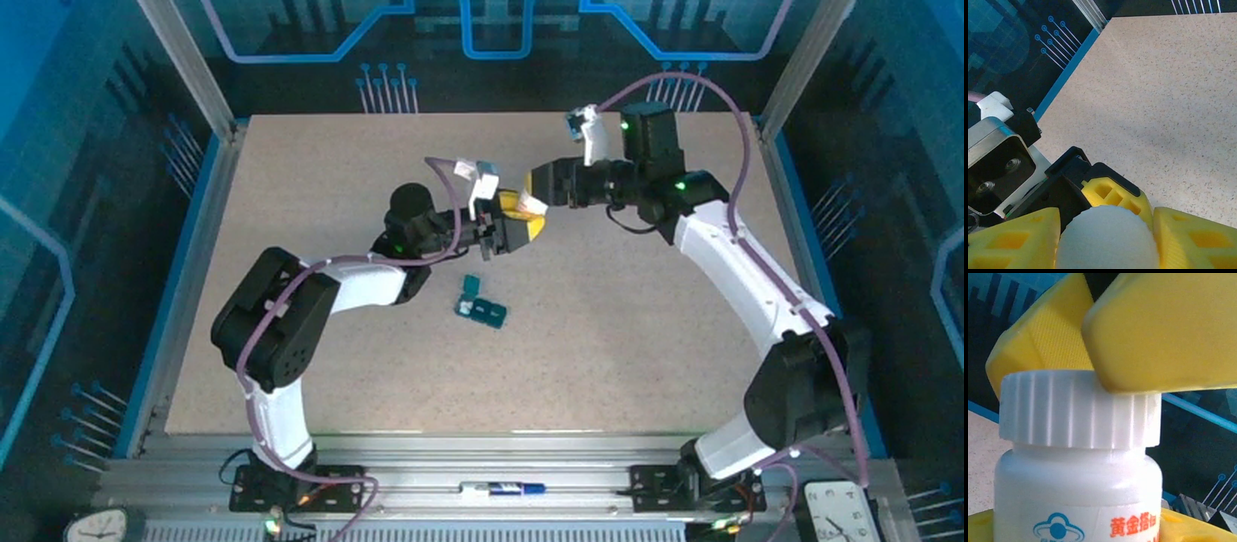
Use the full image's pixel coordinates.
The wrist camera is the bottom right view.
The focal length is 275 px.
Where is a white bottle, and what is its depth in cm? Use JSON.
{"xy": [1075, 491], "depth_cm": 5.4}
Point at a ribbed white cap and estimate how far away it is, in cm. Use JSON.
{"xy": [1079, 411], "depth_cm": 5.3}
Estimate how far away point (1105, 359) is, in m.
0.047
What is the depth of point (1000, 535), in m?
0.062
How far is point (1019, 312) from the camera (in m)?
0.613
